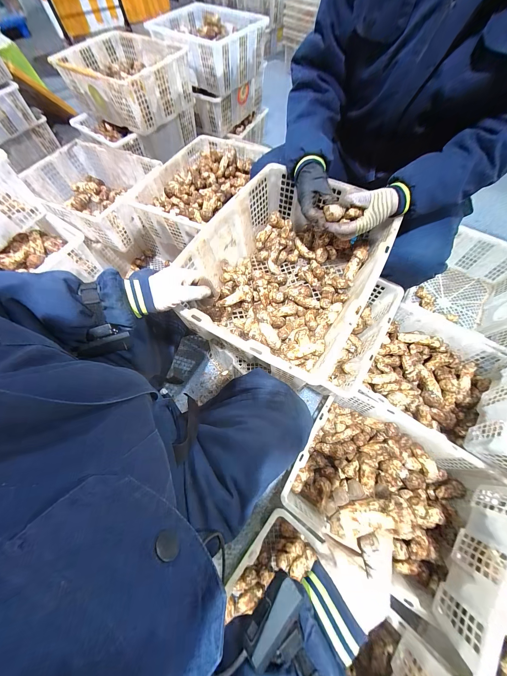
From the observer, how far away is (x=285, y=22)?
1472 millimetres

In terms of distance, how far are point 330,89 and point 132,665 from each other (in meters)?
0.80

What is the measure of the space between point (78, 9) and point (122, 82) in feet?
4.67

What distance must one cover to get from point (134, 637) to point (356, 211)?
0.60 metres

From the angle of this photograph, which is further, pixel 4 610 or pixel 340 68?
pixel 340 68

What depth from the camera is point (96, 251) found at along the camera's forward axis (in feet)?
2.98

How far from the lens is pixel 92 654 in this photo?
83mm

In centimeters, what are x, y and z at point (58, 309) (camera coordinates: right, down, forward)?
(-25.3, -3.7, 29.4)

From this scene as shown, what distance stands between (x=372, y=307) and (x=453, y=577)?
24.53 inches

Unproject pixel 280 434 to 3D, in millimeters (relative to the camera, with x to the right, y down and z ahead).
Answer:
(45, 164, 384)

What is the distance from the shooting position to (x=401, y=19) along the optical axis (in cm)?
37.0

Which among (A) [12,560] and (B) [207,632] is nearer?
(A) [12,560]

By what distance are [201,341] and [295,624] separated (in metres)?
0.77

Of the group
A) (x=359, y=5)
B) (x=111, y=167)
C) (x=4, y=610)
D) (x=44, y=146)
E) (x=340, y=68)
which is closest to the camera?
(x=4, y=610)

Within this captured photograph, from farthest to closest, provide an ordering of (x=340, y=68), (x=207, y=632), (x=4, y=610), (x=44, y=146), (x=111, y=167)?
1. (x=44, y=146)
2. (x=111, y=167)
3. (x=340, y=68)
4. (x=207, y=632)
5. (x=4, y=610)

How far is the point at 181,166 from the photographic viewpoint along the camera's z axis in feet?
2.75

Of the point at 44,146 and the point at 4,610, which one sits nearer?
the point at 4,610

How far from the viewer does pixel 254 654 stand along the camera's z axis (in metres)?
0.22

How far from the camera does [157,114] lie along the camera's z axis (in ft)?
2.90

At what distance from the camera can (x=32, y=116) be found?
3.882 feet

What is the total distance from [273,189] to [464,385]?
0.80 m

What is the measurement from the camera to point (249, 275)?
60.2 centimetres

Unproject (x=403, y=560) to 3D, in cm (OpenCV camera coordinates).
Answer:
(37.3, 55.3, 56.4)
